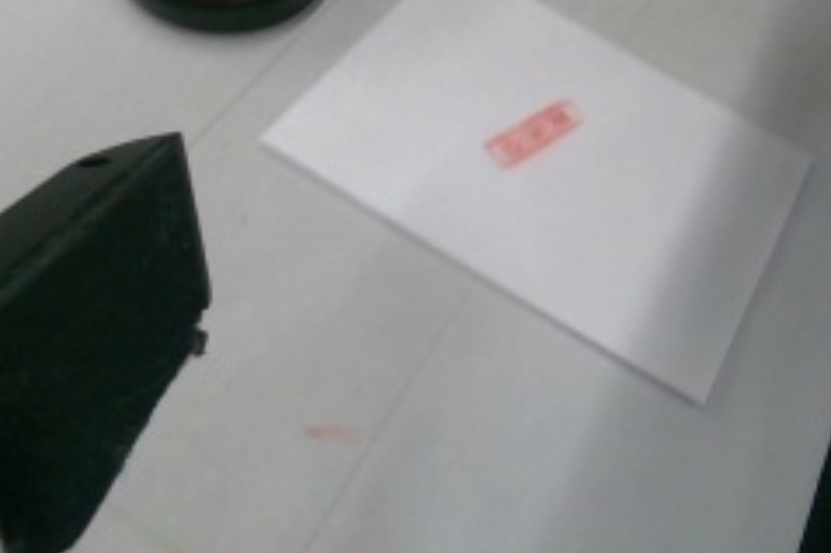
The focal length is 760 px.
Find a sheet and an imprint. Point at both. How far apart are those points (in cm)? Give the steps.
Sheet: at (658, 224), depth ≈ 23.5 cm
Imprint: at (537, 137), depth ≈ 24.3 cm
Offset in the image plane ≈ 4.7 cm
Depth offset = 24.3 − 23.5 = 0.8 cm
Distance = √(offset in the image plane² + depth offset²) = √(4.7² + 0.8²) = 4.8 cm
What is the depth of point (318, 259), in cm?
21.0
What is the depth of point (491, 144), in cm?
23.8
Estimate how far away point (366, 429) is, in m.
0.190
